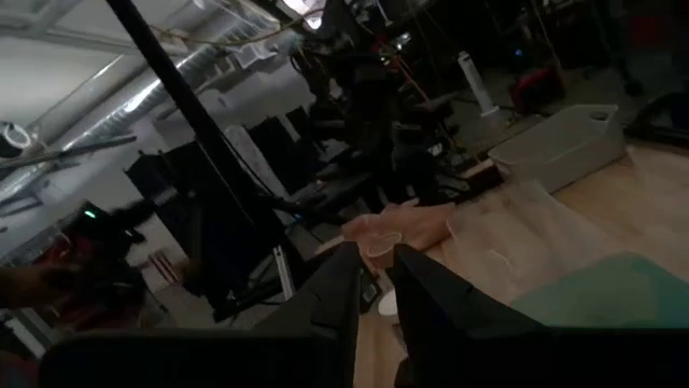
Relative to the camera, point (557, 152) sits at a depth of 0.68 meters.
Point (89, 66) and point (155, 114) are 1.08 meters apart.
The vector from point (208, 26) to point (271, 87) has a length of 1.24 meters.
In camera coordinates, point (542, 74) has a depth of 3.98 meters.
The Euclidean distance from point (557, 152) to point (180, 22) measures 4.39 meters.
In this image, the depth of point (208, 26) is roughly 4.20 meters.
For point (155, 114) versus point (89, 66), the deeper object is point (155, 114).
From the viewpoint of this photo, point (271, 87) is 5.22 meters away.
